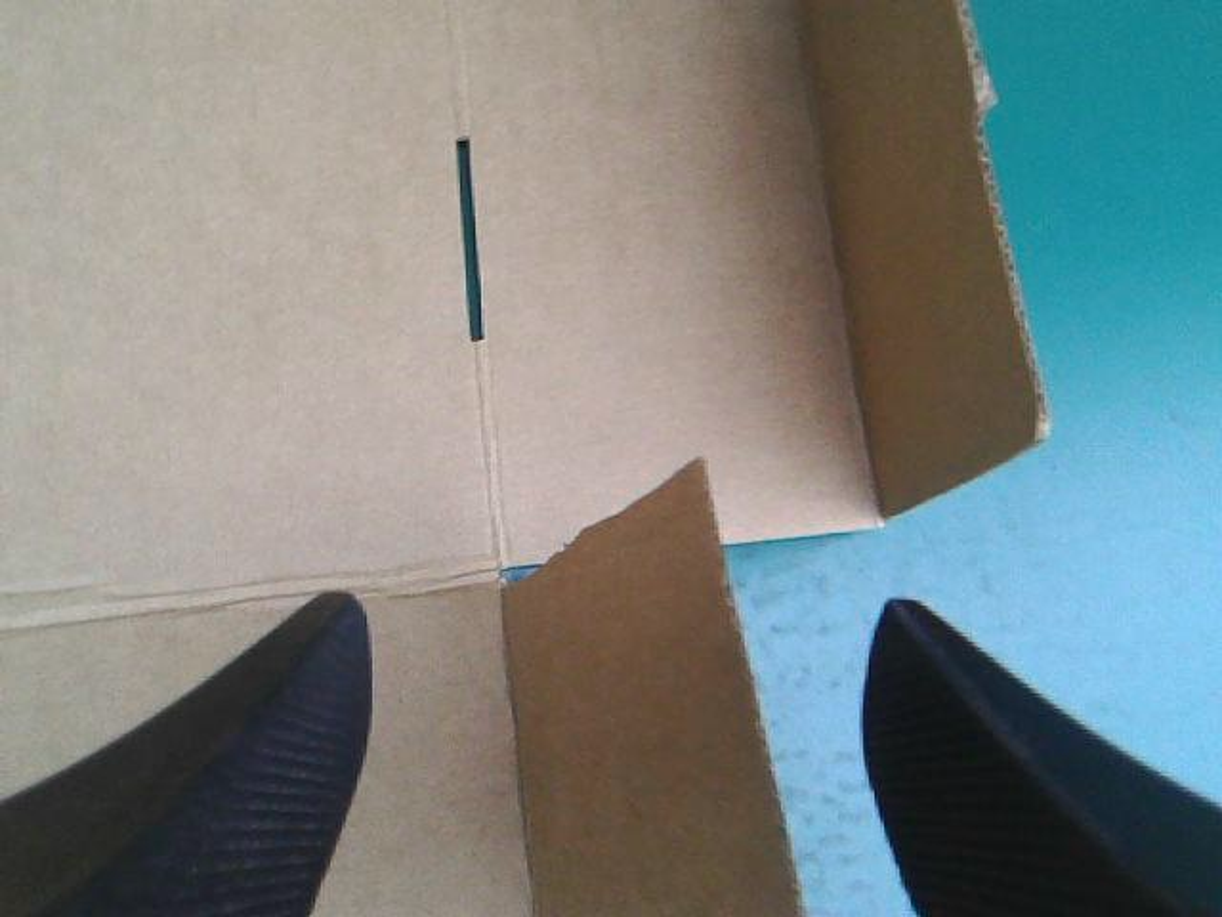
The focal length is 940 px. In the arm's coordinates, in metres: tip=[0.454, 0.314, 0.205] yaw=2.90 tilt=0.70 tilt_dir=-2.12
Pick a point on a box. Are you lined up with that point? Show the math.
Box: pixel (707, 220)
Where the gripper would land if it went straight down: (490, 679)
Offset right in the image ~ 0.055 m
Offset up in the image ~ 0.130 m
Image right, in the arm's axes = (cos(yaw), sin(yaw)) = (cos(2.90), sin(2.90)) = (-0.971, 0.239)
Image up, in the arm's axes = (-sin(yaw), cos(yaw)) = (-0.239, -0.971)
Move = offset right * image right + offset up * image up = 0.055 * (-0.971, 0.239) + 0.130 * (-0.239, -0.971) = (-0.084, -0.113) m
New position = tip + move = (0.454, 0.314) + (-0.084, -0.113) = (0.370, 0.201) m
Length of the move = sqrt((-0.084)**2 + (-0.113)**2) = 0.141 m
Lined up (within 0.02 m)? 0.141 >= 0.02, so no
